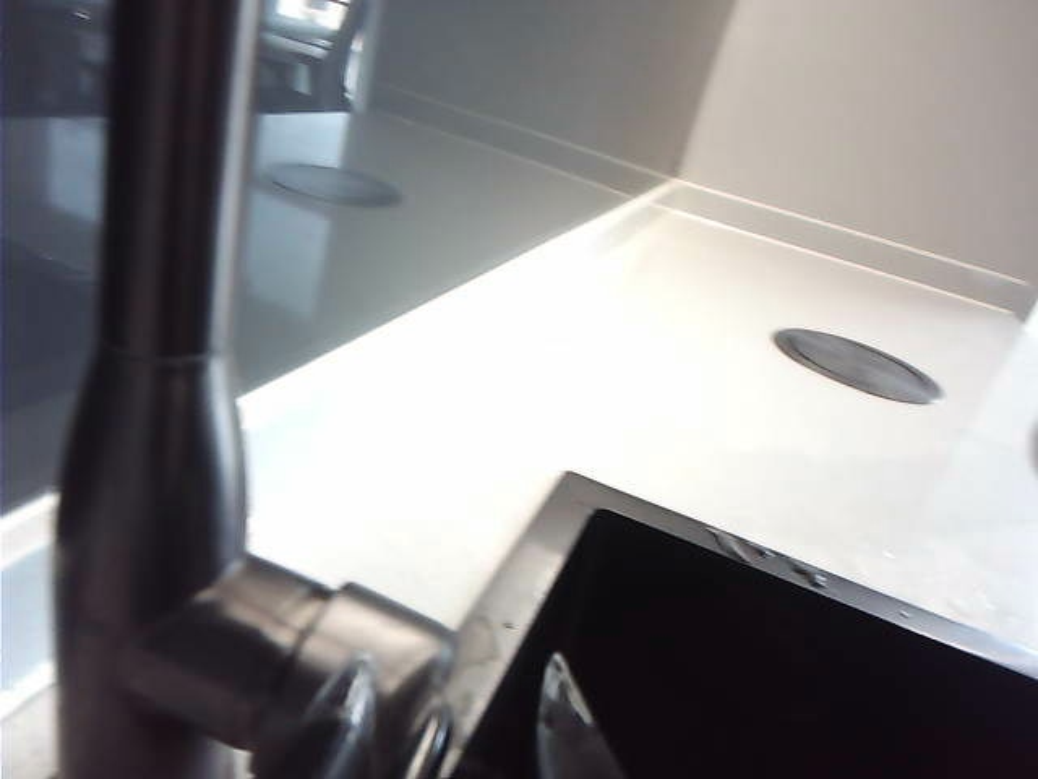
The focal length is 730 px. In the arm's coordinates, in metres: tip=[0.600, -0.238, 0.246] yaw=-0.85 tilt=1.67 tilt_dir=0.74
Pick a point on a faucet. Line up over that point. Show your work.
Faucet: pixel (203, 653)
Spot straight below the gripper: below the picture
Offset right in the picture ≈ -0.055 m
Offset up in the picture ≈ 0.051 m
Picture right, in the arm's axes = (cos(yaw), sin(yaw)) = (cos(-0.85), sin(-0.85)) = (0.660, -0.751)
Picture up, in the arm's axes = (-sin(yaw), cos(yaw)) = (0.751, 0.660)
Move = offset right × picture right + offset up × picture up = -0.055 × (0.660, -0.751) + 0.051 × (0.751, 0.660) = (0.002, 0.075) m
Target = tip + move = (0.600, -0.238) + (0.002, 0.075) = (0.602, -0.163) m
Length of the move = √(0.002² + 0.075²) = 0.075 m
Lined up to begin with (within 0.02 m)? 0.075 ≥ 0.02, so no
